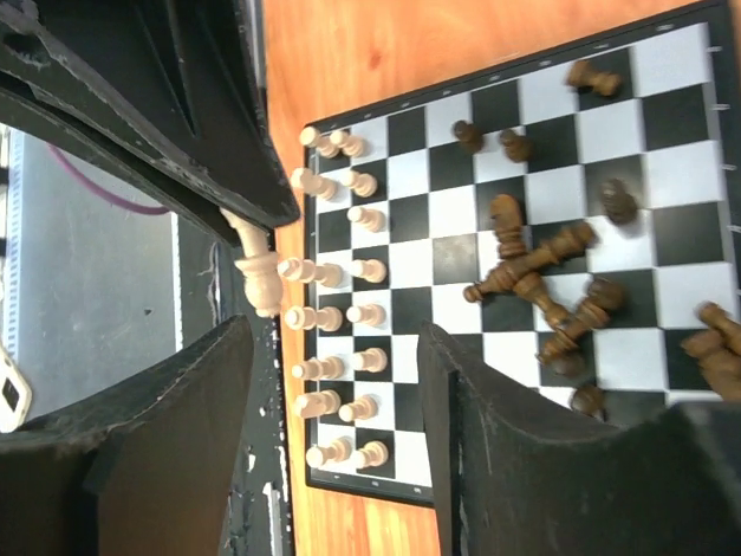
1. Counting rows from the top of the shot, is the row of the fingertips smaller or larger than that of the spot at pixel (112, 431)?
smaller
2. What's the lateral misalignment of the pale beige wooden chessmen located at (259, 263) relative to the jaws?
left 2.4 cm
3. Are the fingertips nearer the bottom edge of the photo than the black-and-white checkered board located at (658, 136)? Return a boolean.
true
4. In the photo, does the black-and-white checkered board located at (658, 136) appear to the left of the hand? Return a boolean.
false
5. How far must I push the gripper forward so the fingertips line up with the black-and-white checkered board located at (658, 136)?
around 14.7 cm
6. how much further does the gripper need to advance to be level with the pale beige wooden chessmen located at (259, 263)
around 2.3 cm
